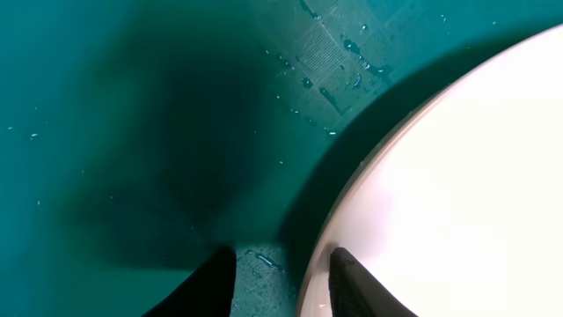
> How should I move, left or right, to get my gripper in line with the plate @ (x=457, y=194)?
Right, judging by the image.
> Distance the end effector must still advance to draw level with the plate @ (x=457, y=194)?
Roughly 0.011 meters.
